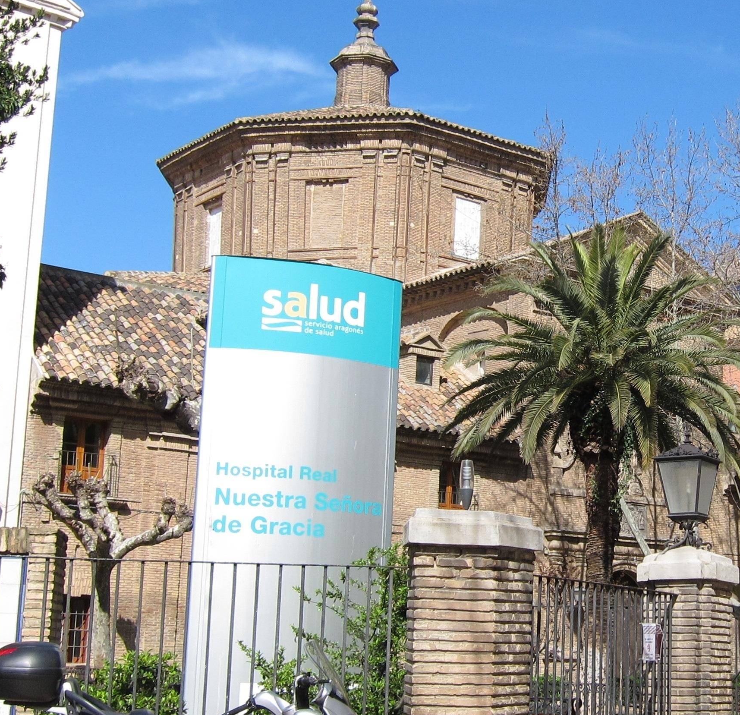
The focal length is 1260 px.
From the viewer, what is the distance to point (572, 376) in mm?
22278

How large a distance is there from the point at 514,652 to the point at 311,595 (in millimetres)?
2415

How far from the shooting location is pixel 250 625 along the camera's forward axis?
10303mm

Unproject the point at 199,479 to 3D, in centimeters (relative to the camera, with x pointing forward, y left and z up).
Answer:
(1054, 140, -101)

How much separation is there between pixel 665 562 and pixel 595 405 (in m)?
11.2

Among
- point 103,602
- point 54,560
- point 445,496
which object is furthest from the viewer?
point 445,496

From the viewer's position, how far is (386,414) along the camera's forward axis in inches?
451

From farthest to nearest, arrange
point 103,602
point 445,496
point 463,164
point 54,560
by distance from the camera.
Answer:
1. point 463,164
2. point 445,496
3. point 103,602
4. point 54,560

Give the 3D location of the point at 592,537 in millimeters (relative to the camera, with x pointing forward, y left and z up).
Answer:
(22282, -3971, -3219)

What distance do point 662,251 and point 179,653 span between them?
11687mm

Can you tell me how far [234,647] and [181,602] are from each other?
37.6 feet

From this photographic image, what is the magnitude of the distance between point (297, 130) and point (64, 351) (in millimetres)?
16841

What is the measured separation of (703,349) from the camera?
75.4 ft

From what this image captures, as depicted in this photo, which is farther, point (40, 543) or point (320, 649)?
point (40, 543)

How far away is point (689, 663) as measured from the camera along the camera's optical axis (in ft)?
35.4

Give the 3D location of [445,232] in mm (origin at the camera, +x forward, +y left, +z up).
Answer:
(38167, -2291, 3773)

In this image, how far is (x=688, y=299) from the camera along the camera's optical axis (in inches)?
1090

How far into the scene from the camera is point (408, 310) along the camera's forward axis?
117ft

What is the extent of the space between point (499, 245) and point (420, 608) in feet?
104

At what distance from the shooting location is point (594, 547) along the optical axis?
2226cm

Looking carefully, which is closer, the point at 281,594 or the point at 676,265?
the point at 281,594

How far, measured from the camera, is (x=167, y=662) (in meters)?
12.7

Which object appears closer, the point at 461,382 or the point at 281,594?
the point at 281,594
